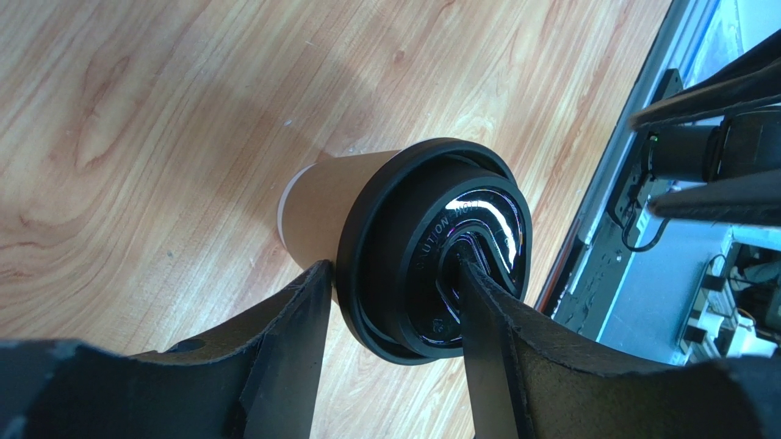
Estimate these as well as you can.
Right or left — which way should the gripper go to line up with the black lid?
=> right
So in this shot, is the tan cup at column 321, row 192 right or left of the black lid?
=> left
